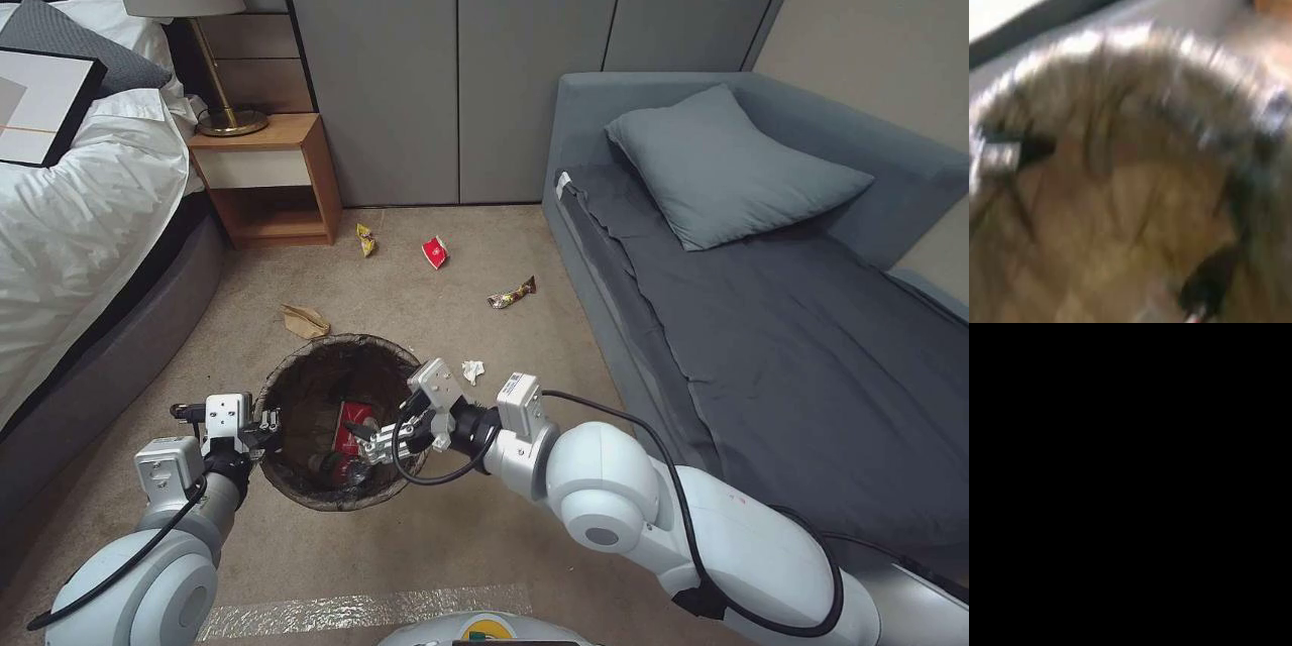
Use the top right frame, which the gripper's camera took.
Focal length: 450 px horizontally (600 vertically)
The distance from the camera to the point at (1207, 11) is 123.6 centimeters.
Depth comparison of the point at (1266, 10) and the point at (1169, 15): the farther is the point at (1266, 10).
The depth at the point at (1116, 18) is 103.4 centimeters.
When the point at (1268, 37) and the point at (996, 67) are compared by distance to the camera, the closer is the point at (996, 67).
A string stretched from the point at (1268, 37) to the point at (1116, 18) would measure 47.2 centimeters.
